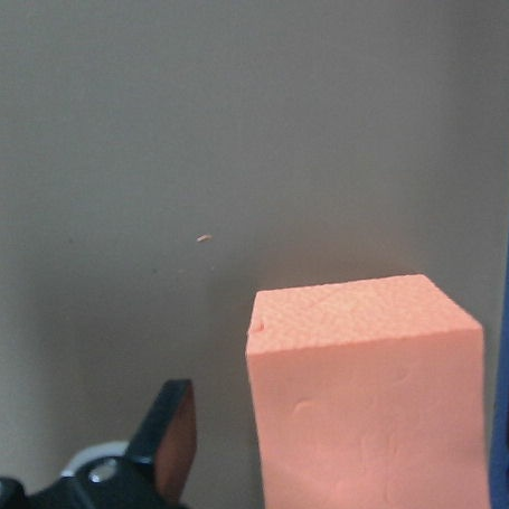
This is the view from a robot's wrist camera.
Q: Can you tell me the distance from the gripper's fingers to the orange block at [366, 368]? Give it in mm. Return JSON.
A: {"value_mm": 35}
